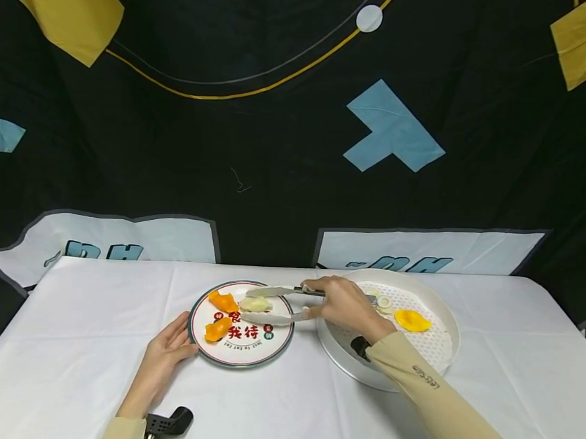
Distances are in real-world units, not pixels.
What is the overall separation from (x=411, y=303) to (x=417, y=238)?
0.138 meters

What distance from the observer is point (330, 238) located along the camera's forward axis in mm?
637

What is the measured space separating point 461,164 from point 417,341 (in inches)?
13.19

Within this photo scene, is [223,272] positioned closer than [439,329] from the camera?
No

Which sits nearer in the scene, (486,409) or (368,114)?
(368,114)

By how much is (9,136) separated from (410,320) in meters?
0.703

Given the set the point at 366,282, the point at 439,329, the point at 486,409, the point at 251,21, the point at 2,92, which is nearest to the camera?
the point at 251,21

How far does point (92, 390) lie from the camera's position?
47.3cm

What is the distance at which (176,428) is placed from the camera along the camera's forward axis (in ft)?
1.418

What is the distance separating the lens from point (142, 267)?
2.198 feet

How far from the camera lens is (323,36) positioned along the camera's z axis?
1.243ft

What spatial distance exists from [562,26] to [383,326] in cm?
44.0

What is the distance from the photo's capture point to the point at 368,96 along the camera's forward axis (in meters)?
0.435

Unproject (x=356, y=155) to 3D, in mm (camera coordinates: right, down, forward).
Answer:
(91, -104, 499)

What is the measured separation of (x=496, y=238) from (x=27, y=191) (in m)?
0.821

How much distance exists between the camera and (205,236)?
0.636m

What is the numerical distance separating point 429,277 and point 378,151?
0.362 m

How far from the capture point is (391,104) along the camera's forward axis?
0.444 m

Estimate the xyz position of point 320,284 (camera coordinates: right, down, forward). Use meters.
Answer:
(0.043, 0.116, 0.554)

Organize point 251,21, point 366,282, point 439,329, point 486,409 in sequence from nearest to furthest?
point 251,21
point 486,409
point 439,329
point 366,282

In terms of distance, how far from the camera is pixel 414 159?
51.2cm

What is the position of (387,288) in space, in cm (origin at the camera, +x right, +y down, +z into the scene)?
(18.2, 15.0, 67.5)

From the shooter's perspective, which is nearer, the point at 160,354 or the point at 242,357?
the point at 160,354
